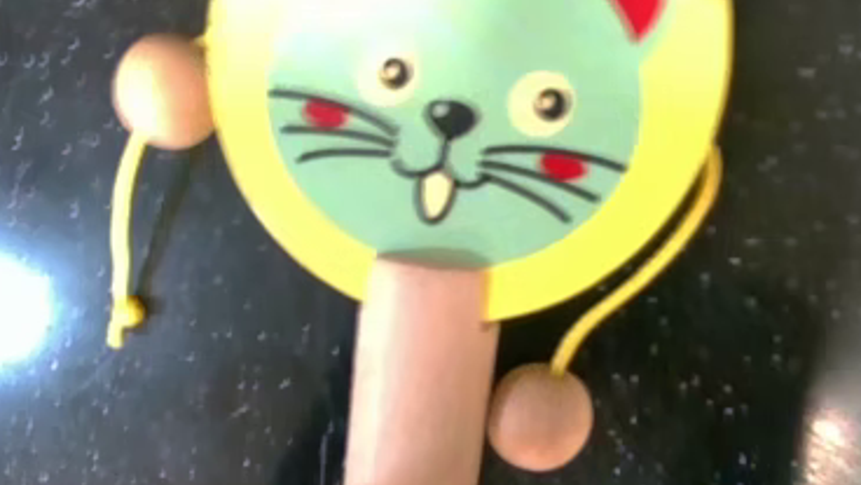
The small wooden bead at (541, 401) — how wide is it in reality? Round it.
around 1 cm

